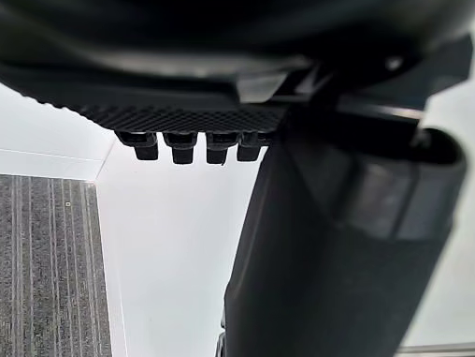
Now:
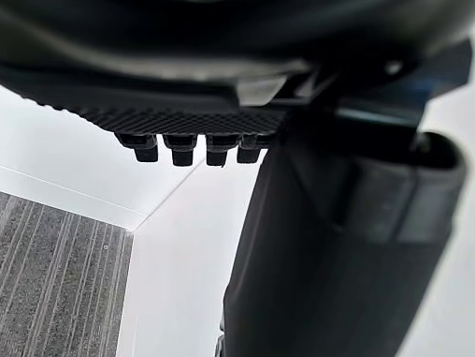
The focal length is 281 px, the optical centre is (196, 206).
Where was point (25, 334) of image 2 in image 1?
[8, 307]
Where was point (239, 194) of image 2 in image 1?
hidden
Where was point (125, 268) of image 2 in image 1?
[95, 221]
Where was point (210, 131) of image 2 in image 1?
on the gripper
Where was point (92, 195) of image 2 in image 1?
[33, 152]
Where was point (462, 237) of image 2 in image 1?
hidden
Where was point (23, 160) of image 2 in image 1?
out of view
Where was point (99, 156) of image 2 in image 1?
[22, 105]
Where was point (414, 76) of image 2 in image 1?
on the gripper
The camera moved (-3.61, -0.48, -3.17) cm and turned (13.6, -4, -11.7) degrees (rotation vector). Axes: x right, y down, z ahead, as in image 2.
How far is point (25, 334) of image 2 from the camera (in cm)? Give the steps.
In image 1: (8, 307)
Lens distortion: small
With the camera's turn undone = (8, 307) rotated by (-13.6, 4, 11.7) degrees = (-6, 340)
Parallax in x = -6 − 25 = -31 px
Pixels from centre = -6 − 196 = -202 px
Depth = (focal length × move right − pixels from centre × move ahead) / parallax = (281 × (-3.61) − (-202) × (-3.17)) / (-31) = (-1014.41 − 640.34) / (-31) = -1654.75 / (-31) = 53.4 cm
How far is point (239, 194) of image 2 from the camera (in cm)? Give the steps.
In image 1: hidden, so can't triangulate
Depth by eye ≈ 39.0 cm
